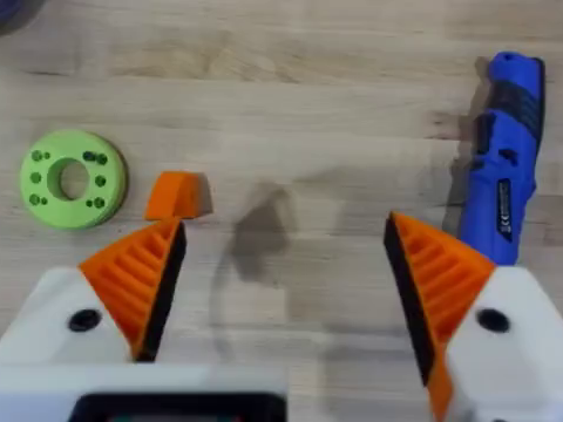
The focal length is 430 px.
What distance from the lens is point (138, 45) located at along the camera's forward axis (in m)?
0.393

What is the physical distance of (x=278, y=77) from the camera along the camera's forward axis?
391 millimetres

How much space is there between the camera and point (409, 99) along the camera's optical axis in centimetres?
39.0

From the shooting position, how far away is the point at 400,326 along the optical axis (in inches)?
15.35

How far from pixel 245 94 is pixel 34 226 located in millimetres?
230

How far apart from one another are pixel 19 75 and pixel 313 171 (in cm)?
28.7

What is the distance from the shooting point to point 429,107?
0.389 m

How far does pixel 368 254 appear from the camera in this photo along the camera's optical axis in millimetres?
390

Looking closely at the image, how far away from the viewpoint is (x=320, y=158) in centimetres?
39.1

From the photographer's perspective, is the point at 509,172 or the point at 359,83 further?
the point at 359,83

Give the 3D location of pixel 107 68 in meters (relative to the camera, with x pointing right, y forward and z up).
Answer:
(-0.161, 0.393, 0.132)

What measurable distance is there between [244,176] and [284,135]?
0.052 meters

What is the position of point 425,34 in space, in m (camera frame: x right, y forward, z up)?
(0.131, 0.390, 0.161)

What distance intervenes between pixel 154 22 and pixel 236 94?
101mm

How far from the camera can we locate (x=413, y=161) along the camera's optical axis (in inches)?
15.33

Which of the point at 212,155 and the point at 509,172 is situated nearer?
the point at 509,172

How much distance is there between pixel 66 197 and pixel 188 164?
0.373 feet

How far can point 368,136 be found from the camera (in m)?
0.390

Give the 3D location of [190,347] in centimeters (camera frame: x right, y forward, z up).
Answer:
(-8.3, 39.3, -12.5)

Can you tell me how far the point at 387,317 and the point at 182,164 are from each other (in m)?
0.233
